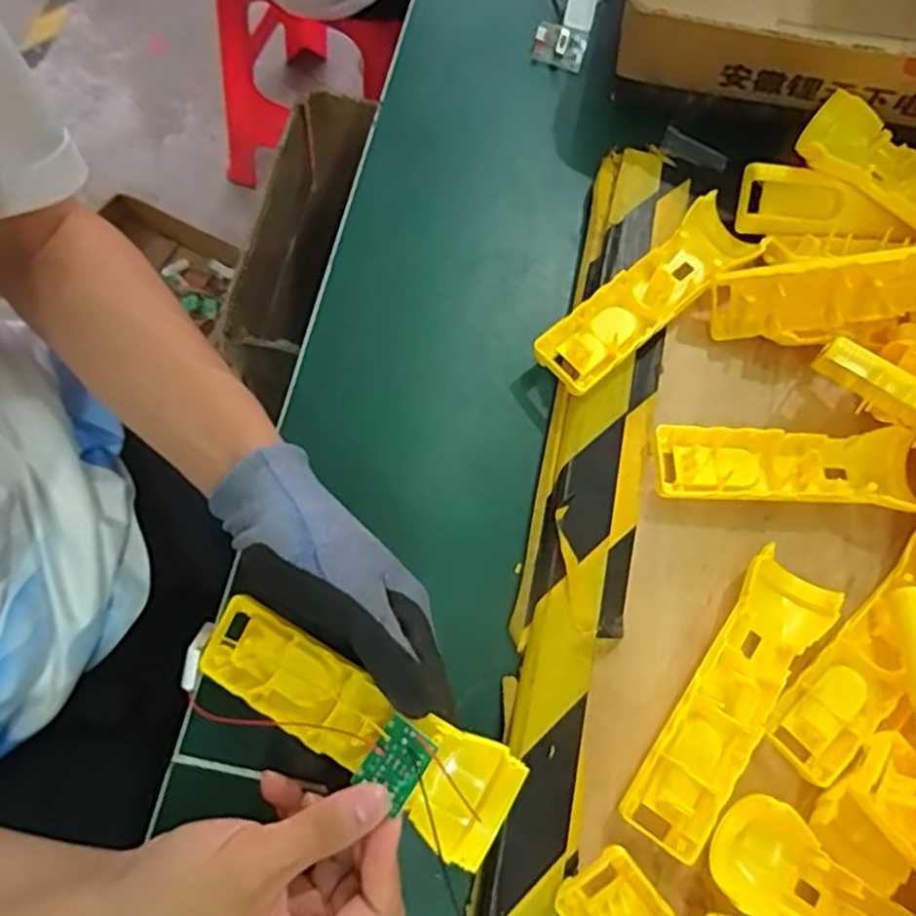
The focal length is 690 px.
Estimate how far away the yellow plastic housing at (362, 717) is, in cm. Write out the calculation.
Edge pixels: (224, 608), (502, 824)
True size ≈ 16.4 cm
Size in the image = sqrt((502 - 224)^2 + (824 - 608)^2) = 352 px
Depth = focal length * true size / size in the image = 690 * 16.4 / 352 = 32.1 cm
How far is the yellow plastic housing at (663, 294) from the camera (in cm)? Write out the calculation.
Edge pixels: (557, 378), (728, 230)
True size ≈ 14.0 cm
Size in the image = sqrt((728 - 557)^2 + (378 - 230)^2) = 226 px
Depth = focal length * true size / size in the image = 690 * 14.0 / 226 = 42.7 cm
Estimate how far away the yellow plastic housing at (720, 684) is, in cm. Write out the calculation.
Edge pixels: (801, 578), (649, 838)
True size ≈ 15.6 cm
Size in the image = sqrt((801 - 649)^2 + (838 - 578)^2) = 301 px
Depth = focal length * true size / size in the image = 690 * 15.6 / 301 = 35.8 cm
